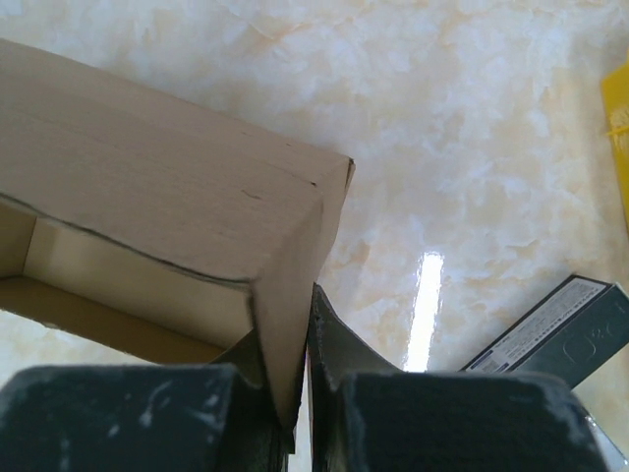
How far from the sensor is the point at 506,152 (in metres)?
0.327

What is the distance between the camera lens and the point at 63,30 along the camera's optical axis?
0.343 meters

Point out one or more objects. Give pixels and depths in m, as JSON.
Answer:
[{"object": "carton", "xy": [560, 330], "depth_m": 0.282}]

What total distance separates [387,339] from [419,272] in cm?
6.4

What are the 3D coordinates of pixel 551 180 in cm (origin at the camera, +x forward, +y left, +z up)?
(32.6, -20.3, 5.0)

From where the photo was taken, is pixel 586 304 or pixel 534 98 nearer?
pixel 586 304

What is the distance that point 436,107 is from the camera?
0.329 meters

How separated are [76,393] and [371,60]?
349mm

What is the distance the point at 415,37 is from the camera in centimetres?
32.8

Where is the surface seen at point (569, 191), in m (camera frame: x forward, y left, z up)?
(0.325, -0.218, 0.041)

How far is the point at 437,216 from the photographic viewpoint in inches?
13.04

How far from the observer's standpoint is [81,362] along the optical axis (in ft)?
1.145

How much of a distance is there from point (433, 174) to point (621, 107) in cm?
15.0

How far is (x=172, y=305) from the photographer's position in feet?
0.973

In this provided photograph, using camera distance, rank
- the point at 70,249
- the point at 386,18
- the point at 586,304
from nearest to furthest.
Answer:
the point at 586,304 → the point at 70,249 → the point at 386,18

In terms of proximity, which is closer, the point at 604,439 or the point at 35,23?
the point at 604,439

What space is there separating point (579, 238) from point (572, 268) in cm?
2.7

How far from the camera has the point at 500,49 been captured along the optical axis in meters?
0.325
